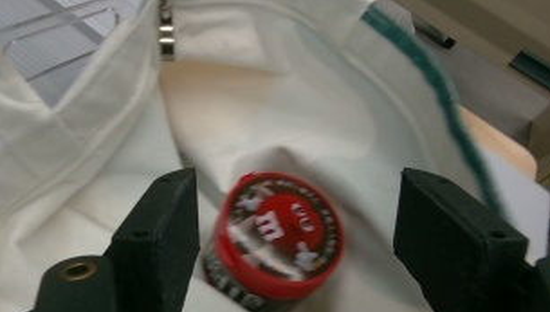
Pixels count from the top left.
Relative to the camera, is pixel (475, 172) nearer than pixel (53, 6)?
yes
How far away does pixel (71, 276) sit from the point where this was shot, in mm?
62 mm
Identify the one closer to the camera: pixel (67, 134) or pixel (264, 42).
pixel (67, 134)
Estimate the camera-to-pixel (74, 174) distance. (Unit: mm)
201 mm
